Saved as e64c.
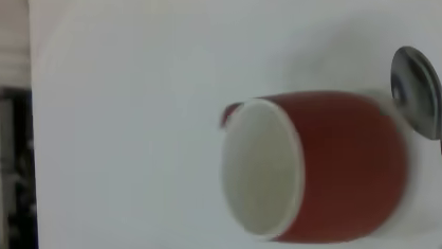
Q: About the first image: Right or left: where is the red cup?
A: Right
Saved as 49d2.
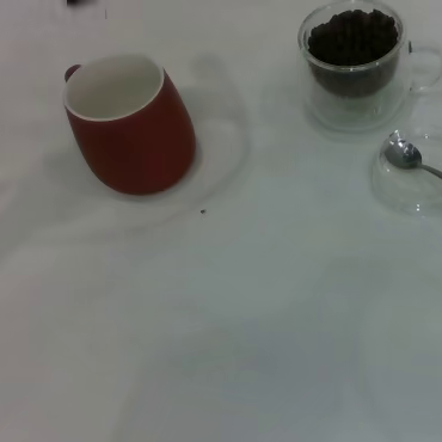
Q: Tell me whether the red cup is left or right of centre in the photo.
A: Left
